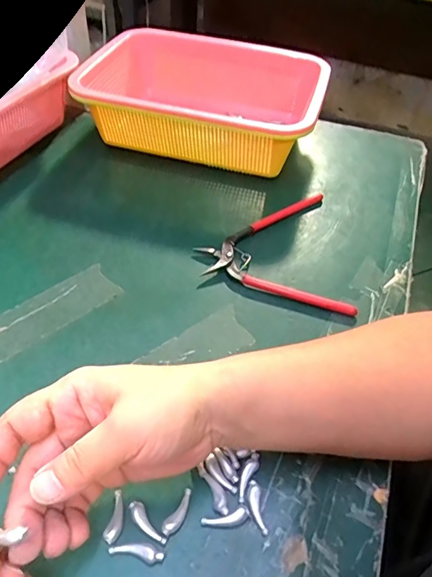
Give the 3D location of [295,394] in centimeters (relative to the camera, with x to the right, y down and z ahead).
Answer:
(4.6, 6.1, 26.3)

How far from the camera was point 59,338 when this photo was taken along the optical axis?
14.09 inches

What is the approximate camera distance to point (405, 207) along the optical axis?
0.485 metres

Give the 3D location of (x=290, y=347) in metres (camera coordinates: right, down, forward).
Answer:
(0.047, 0.037, 0.290)

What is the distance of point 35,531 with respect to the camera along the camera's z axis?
0.219 metres

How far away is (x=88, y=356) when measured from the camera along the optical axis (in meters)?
0.348

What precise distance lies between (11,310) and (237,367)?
214mm

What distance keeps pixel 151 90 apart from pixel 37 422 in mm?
502

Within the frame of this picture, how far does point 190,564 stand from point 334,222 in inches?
13.10

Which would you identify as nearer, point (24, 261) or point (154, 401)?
point (154, 401)

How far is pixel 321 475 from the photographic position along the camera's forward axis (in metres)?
0.295

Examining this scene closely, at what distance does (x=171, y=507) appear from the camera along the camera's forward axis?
278 millimetres

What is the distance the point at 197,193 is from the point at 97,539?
339mm

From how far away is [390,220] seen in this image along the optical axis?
476mm

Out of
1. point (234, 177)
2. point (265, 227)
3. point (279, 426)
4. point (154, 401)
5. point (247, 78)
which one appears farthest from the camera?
point (247, 78)

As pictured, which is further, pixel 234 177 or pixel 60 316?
pixel 234 177

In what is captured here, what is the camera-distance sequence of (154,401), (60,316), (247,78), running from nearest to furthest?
1. (154,401)
2. (60,316)
3. (247,78)

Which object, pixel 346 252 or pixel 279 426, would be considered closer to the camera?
pixel 279 426

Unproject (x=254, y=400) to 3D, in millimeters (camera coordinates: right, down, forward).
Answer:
(22, 63, 256)

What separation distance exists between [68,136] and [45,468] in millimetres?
432

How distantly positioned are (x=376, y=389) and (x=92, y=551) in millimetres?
188

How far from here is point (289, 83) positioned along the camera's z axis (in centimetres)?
55.9

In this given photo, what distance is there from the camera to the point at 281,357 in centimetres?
27.7
